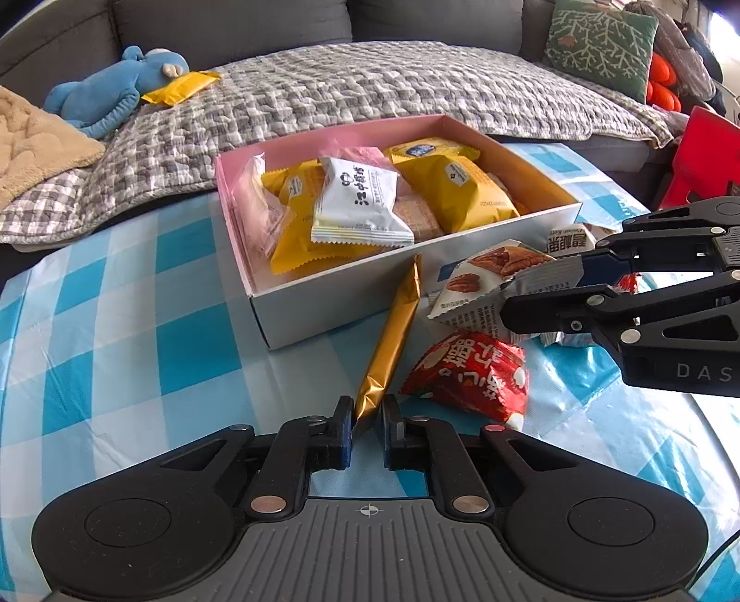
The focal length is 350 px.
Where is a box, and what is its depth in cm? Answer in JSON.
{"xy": [323, 300], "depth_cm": 18.2}
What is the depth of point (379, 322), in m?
0.209
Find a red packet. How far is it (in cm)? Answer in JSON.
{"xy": [466, 370], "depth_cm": 15.1}
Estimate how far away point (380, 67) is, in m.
0.377
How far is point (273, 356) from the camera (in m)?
0.196
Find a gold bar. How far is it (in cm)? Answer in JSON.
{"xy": [391, 338], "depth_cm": 16.3}
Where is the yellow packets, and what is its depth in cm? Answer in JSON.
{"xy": [462, 195], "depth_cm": 22.6}
